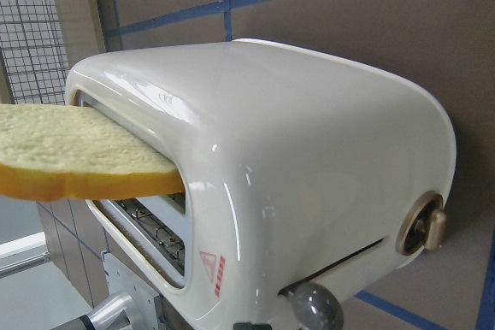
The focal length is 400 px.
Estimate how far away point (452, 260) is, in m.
0.259
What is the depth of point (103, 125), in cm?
22.9
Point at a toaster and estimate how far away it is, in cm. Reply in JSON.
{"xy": [313, 157], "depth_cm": 16.3}
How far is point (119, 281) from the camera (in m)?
0.846
